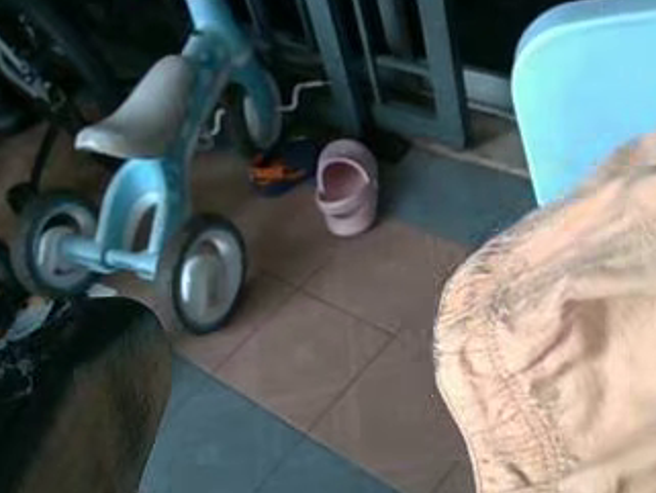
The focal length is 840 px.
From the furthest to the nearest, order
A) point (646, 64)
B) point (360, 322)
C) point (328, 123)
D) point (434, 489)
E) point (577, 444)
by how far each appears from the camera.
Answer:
point (328, 123), point (360, 322), point (434, 489), point (646, 64), point (577, 444)

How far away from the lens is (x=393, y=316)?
42.14 inches

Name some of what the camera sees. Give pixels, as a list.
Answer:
- elastic hem [532,422]

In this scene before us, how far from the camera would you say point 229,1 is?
50.68 inches

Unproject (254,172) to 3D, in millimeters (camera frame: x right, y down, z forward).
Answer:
(-112, -111, 1270)

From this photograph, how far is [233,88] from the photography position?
1.27 metres

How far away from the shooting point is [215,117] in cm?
132.1

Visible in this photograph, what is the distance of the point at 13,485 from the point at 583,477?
0.18 metres

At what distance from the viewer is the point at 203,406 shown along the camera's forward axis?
1.05m

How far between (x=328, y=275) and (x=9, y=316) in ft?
1.53

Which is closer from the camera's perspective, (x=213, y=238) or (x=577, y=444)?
(x=577, y=444)

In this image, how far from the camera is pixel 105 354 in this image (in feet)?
0.27

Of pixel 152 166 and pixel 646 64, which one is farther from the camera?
pixel 152 166

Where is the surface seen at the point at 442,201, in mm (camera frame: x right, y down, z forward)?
(164, -64, 1187)

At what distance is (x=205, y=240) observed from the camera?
1077 millimetres

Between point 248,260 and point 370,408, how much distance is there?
281 millimetres

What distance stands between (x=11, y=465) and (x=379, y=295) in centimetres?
103.9

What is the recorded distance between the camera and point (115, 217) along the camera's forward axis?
3.816 feet
